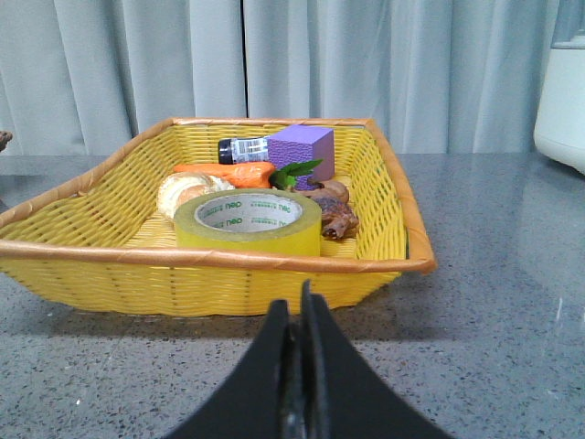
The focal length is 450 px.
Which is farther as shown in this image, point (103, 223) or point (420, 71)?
point (420, 71)

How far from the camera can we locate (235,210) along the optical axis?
0.379m

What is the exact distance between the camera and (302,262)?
0.254 metres

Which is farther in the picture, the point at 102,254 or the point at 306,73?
the point at 306,73

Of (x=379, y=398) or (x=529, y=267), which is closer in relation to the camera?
(x=379, y=398)

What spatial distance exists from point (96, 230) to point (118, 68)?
1.485ft

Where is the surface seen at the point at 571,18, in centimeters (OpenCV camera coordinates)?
(41.9, -28.2, 67.2)

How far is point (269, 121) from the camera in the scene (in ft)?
2.043

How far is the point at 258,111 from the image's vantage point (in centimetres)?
74.4

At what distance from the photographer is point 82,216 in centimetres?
38.2

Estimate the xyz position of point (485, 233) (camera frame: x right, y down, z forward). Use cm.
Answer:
(18.9, 2.4, 43.7)

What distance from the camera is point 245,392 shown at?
0.073m

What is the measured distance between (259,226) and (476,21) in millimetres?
524

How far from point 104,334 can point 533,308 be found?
289 mm

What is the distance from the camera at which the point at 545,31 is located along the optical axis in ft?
2.236

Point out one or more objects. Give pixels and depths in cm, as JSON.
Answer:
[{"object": "yellow basket", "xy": [220, 275], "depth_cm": 26.5}, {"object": "purple block", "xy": [301, 147], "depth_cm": 51.0}, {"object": "curtain", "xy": [302, 74], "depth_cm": 71.6}, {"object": "orange carrot", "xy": [224, 170], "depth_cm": 51.5}, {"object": "tape", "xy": [249, 222], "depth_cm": 38.4}, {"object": "black-capped bottle", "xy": [242, 149], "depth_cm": 56.6}]

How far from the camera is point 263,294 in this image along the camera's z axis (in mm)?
280

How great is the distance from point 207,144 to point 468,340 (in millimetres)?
434
